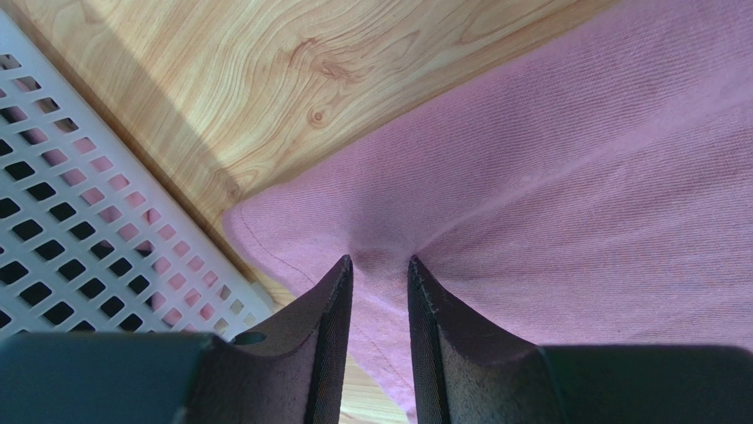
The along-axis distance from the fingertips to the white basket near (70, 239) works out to 8 millimetres.
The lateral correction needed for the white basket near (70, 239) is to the left.
